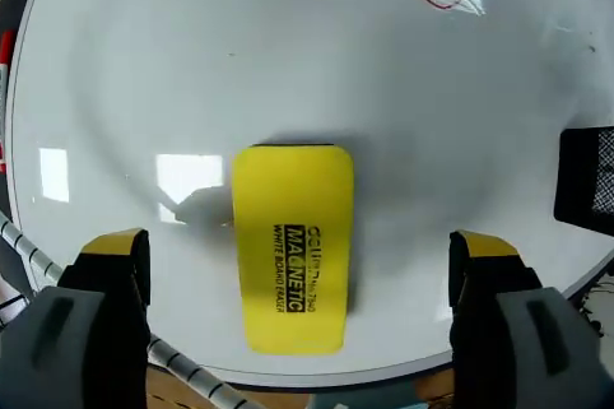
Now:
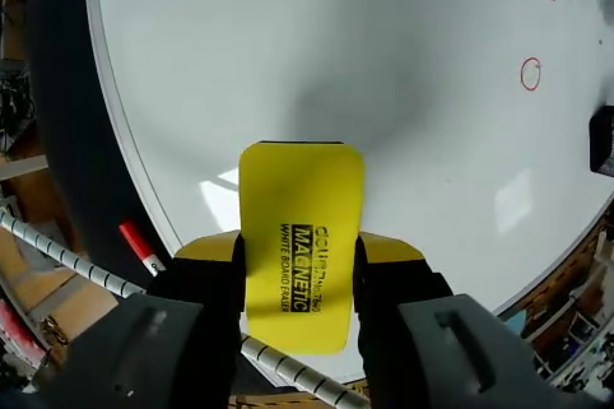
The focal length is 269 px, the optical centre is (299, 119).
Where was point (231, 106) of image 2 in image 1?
out of view
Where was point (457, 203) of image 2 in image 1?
[237, 99]
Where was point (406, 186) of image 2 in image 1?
[173, 38]
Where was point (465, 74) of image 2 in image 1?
out of view
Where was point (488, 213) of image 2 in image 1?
hidden
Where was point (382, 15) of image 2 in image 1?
out of view
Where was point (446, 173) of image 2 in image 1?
[230, 43]
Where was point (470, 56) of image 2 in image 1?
out of view
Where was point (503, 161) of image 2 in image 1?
[349, 74]
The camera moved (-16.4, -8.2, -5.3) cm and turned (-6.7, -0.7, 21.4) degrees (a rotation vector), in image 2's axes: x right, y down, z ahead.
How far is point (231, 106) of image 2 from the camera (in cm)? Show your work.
In image 1: out of view, so can't triangulate
Estimated depth ≈ 18.3 cm
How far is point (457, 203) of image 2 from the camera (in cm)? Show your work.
In image 1: (237, 99)
Lens distortion: too large to triangulate
Estimated depth ≈ 18.5 cm
